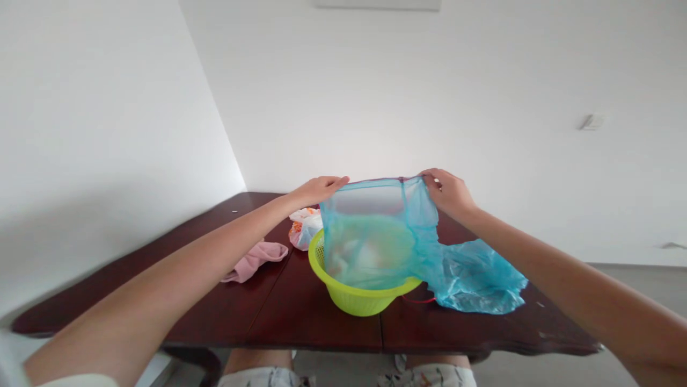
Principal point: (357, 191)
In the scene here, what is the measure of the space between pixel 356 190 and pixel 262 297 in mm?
507

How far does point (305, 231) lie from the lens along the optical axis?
0.59 m

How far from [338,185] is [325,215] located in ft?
0.38

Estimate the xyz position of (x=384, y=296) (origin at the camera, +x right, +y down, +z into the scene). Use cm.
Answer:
(4.5, 23.0, 27.5)

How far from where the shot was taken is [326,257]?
1.326 feet

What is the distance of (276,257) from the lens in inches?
20.66

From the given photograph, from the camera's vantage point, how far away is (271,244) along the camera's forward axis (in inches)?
22.18

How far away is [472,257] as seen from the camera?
0.57m

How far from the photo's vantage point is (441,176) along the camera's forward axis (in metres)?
0.35

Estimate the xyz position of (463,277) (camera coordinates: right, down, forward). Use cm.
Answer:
(32.6, 35.4, 51.4)

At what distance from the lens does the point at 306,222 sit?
62.5cm

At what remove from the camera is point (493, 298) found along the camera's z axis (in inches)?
18.37

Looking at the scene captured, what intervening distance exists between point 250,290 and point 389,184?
578mm

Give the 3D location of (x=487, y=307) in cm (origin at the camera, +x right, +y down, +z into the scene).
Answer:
(34.5, 41.3, 44.2)

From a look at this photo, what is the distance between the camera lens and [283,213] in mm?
339
